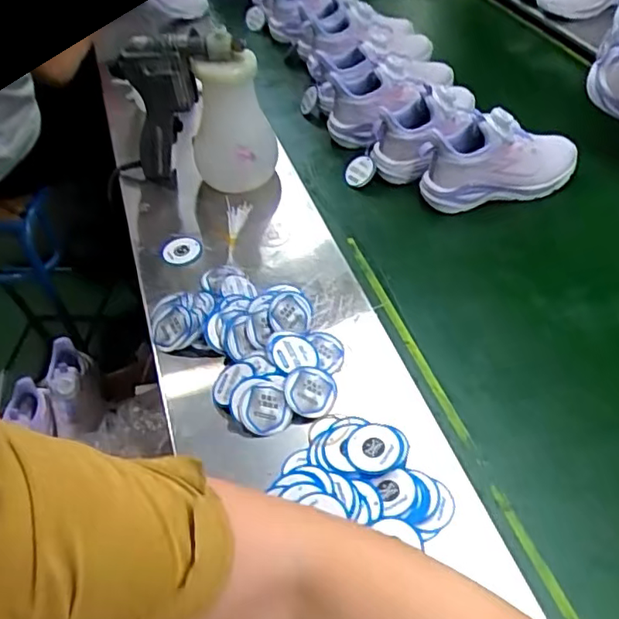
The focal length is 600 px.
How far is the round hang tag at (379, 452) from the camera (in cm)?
52.2
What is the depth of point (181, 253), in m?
0.699
